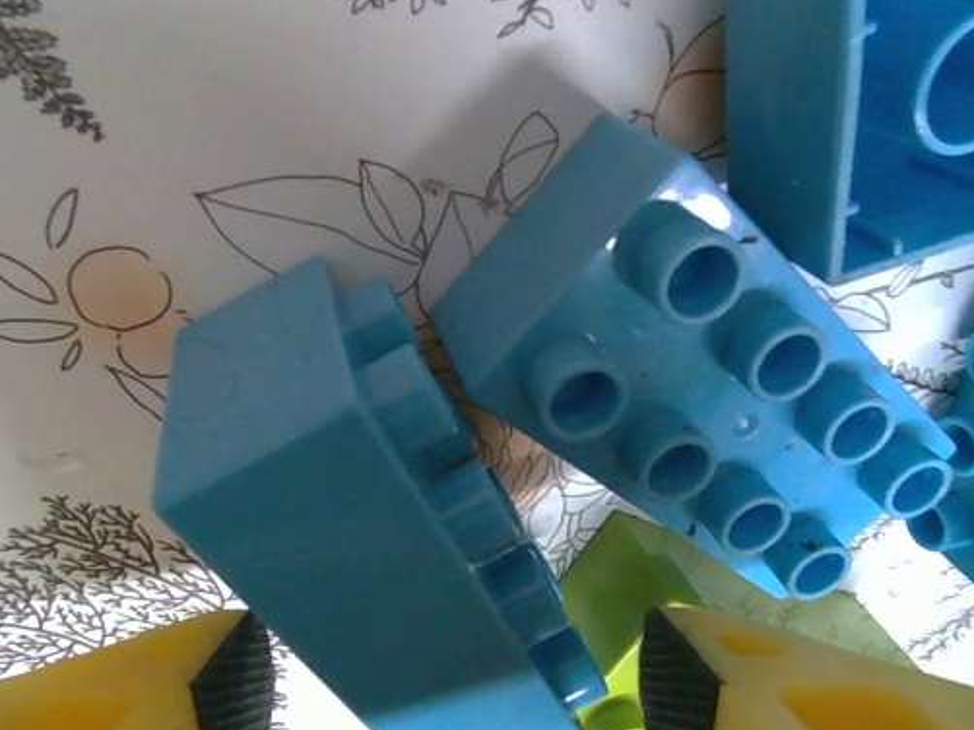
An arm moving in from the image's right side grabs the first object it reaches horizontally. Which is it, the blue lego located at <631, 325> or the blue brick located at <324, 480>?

The blue lego.

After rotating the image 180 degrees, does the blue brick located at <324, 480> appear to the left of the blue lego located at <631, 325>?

No.

